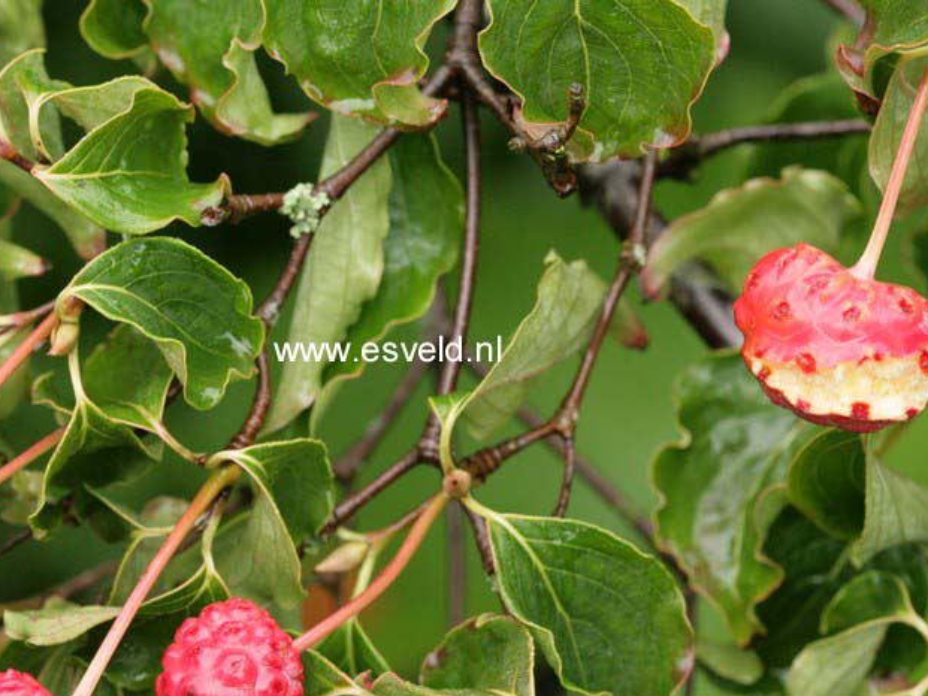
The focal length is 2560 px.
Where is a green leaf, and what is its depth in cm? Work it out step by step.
Position in the image: (333, 274)
Endpoints: (275, 430), (374, 130)
Apparent size = sqrt((374 - 275)**2 + (430 - 130)**2) = 316 px
Physical size ~ 4.0 cm
Distance from the camera = focal length * physical size / apparent size = 2560 * 4.0 / 316 = 32.4 cm
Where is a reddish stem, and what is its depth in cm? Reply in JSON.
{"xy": [148, 583], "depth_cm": 28.9}
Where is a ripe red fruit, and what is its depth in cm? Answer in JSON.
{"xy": [839, 341], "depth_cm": 27.7}
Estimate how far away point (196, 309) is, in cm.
29.6
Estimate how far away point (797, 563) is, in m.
0.351
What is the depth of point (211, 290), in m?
0.296
